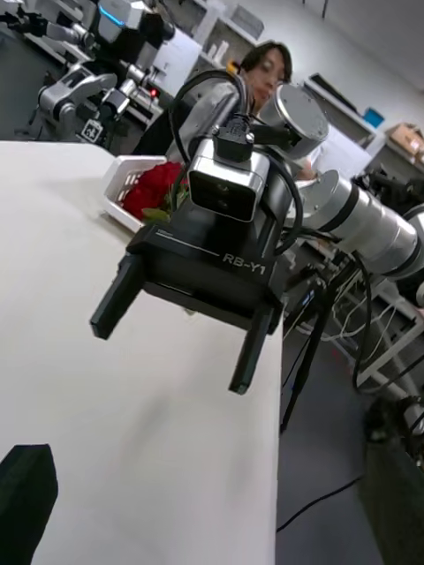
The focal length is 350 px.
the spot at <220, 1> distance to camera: 492 cm
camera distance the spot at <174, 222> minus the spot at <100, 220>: -44 cm
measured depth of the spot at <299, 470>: 168 cm
